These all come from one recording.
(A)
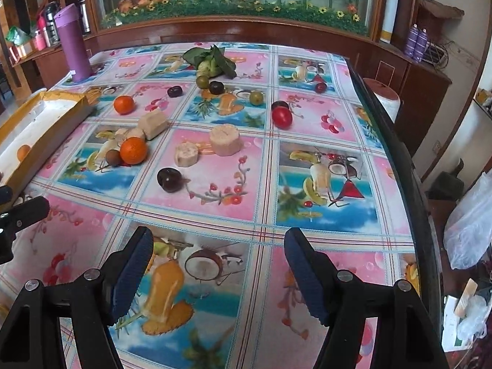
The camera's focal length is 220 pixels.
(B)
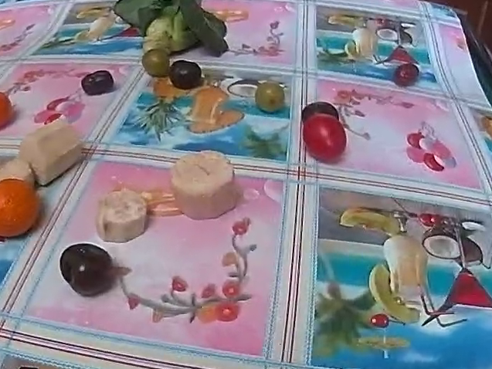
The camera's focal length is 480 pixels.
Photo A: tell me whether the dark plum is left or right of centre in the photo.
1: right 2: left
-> 2
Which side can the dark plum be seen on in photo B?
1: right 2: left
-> 2
